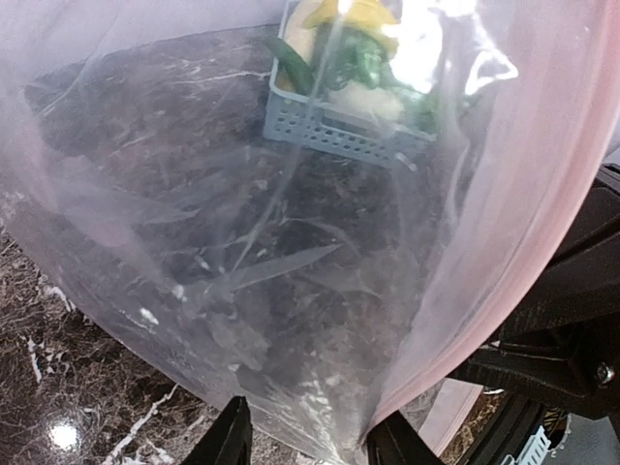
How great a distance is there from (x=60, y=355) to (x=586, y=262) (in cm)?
33.4

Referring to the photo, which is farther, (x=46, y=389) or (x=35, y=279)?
(x=35, y=279)

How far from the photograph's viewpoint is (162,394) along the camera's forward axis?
235mm

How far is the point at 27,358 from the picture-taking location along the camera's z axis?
0.206m

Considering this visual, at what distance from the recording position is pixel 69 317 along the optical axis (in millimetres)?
237

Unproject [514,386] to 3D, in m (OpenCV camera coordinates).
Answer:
(0.065, 0.047, 0.080)

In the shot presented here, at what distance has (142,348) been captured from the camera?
249mm

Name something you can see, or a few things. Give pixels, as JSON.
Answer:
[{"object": "basket", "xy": [329, 131]}]

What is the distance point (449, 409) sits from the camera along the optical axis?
0.297 m

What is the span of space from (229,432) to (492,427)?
0.374 meters

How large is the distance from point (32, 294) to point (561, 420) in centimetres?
66.5

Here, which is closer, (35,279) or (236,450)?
(236,450)

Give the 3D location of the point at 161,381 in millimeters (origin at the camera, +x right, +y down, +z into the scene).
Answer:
(-116, 122, 240)

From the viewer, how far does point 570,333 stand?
84 millimetres

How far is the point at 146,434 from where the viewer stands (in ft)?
0.704

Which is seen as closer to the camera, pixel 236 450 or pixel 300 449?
pixel 236 450

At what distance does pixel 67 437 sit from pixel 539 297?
31.8 centimetres

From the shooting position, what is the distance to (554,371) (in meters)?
0.080
